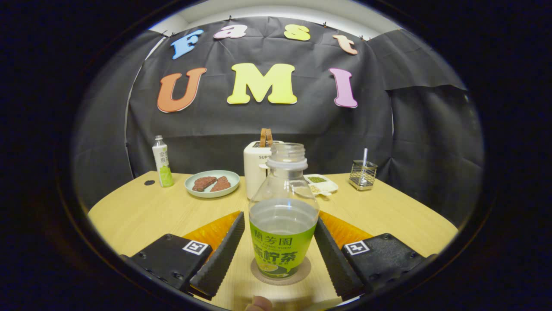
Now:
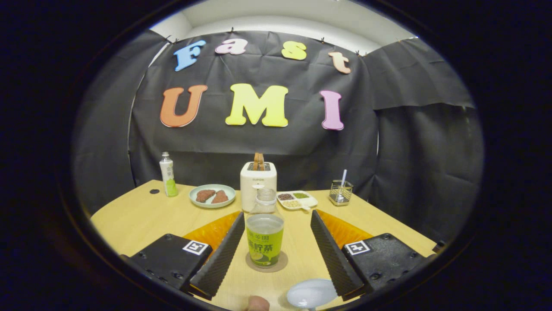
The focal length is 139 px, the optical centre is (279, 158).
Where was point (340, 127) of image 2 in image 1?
[354, 104]
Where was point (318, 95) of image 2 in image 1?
[328, 72]
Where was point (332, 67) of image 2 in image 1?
[338, 47]
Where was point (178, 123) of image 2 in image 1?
[176, 107]
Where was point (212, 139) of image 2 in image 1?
[213, 120]
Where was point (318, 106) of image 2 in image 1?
[329, 83]
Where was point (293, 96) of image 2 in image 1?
[300, 74]
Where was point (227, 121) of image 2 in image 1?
[229, 100]
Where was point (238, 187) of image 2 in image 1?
[242, 170]
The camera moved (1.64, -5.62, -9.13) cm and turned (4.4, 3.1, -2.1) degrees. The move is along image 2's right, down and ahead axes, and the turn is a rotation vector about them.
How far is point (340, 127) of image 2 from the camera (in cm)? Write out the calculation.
Same point in image 1: (354, 104)
Lens distortion: too large to triangulate
Depth: about 81.5 cm
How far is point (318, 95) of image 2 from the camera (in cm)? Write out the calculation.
Same point in image 1: (328, 72)
Lens distortion: too large to triangulate
Depth: about 77.6 cm
